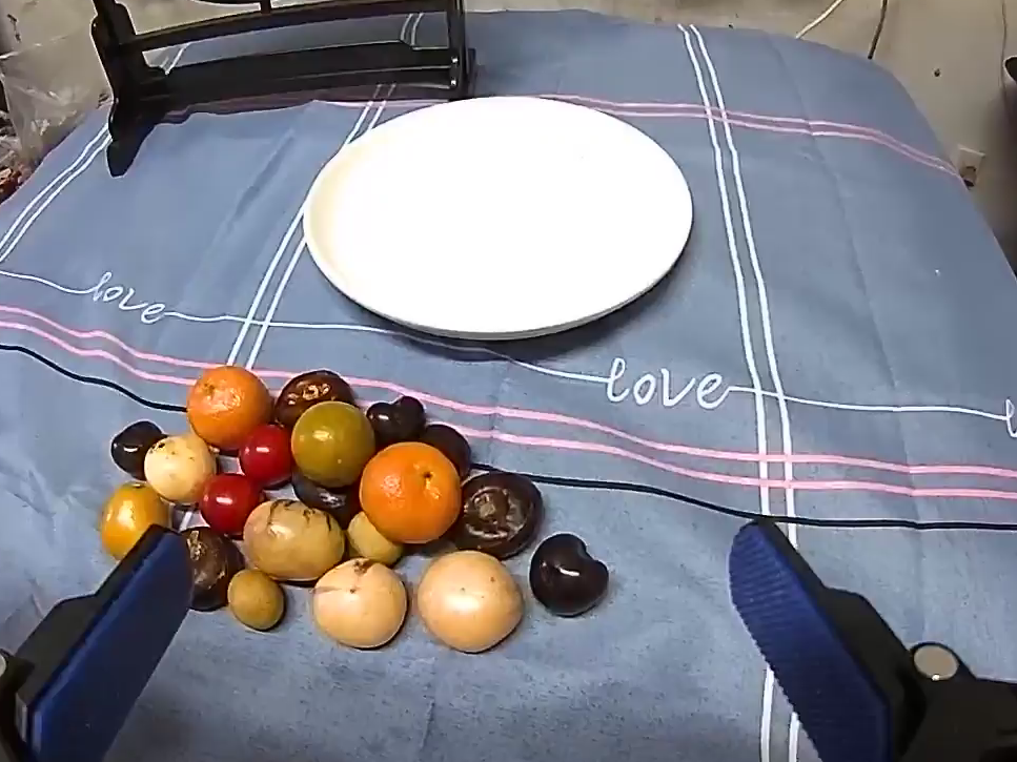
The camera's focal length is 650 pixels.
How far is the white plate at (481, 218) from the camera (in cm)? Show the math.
Actual span ≈ 25.3 cm
Opposite edges: (305, 218), (691, 218)
Span in the image = 691 - 305 = 386 px
Distance from the camera = focal length · actual span / span in the image = 650 · 25.3 / 386 = 42.6 cm
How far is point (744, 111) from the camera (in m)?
0.492
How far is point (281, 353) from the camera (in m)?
0.383
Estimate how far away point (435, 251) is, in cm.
42.3
